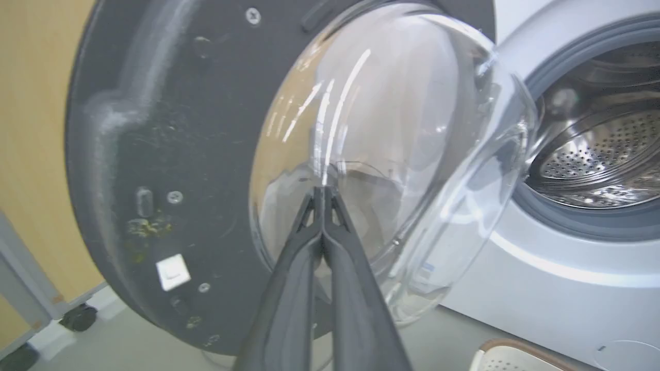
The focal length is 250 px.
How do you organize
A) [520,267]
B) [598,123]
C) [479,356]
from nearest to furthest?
[479,356]
[520,267]
[598,123]

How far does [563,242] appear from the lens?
1.429 feet

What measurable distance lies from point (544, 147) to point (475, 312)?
0.486m

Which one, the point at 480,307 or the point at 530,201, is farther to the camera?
the point at 480,307

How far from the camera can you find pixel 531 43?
0.351 meters

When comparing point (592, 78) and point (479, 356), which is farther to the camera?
point (592, 78)

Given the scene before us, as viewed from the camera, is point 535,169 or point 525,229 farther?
point 535,169

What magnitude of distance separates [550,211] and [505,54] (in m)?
0.290

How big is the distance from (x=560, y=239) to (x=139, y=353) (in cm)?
92.7

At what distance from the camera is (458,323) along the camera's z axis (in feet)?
1.979

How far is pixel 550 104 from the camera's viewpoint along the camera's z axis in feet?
2.100

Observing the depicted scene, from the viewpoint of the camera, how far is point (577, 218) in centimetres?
42.0

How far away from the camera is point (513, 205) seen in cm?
45.2

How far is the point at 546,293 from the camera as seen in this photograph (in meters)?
0.473

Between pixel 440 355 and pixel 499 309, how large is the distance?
0.166 m

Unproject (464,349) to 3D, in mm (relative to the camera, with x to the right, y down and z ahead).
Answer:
(310, 384, 549)

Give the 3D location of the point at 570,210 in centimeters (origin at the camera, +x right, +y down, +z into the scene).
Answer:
(44.1, 5.6, 43.5)

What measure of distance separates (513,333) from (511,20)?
641mm

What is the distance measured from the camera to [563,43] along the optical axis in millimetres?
334

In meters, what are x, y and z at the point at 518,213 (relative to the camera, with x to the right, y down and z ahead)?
(0.356, 0.063, 0.455)

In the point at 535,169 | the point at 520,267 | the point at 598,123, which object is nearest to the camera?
the point at 520,267

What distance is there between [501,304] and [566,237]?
206 millimetres

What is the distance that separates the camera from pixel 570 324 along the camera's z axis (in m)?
0.475
